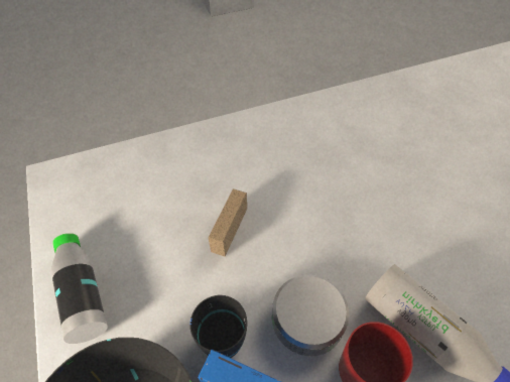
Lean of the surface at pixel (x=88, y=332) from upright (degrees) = 0
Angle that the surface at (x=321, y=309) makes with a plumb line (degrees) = 90
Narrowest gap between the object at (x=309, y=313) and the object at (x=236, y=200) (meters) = 0.087
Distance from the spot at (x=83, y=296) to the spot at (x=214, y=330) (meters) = 0.150
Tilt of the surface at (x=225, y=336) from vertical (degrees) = 90
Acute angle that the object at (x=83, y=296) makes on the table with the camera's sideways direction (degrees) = 65
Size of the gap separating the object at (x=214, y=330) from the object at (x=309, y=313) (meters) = 0.033
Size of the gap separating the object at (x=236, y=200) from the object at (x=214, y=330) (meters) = 0.080
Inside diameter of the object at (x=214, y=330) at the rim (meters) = 0.055
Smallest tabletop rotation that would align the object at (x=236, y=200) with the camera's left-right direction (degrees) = 69
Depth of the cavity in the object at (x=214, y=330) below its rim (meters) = 0.062
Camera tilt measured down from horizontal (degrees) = 54
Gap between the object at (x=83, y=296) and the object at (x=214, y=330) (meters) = 0.103
